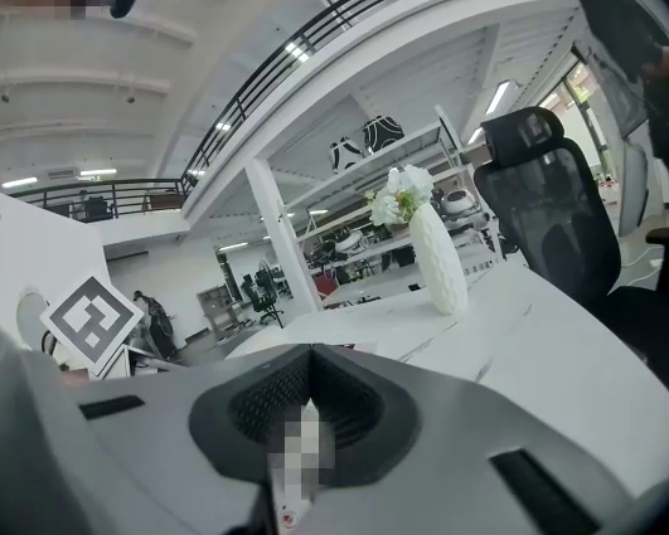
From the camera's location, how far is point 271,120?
1706 mm

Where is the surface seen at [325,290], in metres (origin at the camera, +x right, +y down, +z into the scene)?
(-0.116, 0.305, 2.534)

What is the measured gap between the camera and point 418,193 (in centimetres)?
29.1

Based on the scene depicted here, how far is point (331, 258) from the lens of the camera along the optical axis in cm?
207.6

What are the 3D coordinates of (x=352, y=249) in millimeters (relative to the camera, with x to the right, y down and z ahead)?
(181, -178, 1926)

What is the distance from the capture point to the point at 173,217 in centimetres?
292.8

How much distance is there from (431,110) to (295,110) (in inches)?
97.78

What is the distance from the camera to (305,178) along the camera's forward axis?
145.99 inches

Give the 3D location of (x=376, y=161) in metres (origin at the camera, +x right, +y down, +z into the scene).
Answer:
(0.415, -1.001, 1.641)

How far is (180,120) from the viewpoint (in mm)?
2644

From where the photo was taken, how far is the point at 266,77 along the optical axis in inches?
67.91

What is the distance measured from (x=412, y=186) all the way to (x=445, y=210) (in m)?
1.503

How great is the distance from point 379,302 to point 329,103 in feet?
6.732

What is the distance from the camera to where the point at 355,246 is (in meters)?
1.934

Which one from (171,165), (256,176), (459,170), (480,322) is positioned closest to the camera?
(480,322)

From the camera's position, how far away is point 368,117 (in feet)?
7.758

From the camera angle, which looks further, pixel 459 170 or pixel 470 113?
pixel 470 113

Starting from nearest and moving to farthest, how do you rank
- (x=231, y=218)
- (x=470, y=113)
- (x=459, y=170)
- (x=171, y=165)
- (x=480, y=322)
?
(x=480, y=322) < (x=459, y=170) < (x=470, y=113) < (x=231, y=218) < (x=171, y=165)

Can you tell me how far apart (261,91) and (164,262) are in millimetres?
4163

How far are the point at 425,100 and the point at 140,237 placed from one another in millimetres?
5311

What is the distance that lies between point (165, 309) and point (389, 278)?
182.21 inches

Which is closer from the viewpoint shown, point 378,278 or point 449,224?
point 449,224

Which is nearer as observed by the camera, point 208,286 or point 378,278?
point 378,278
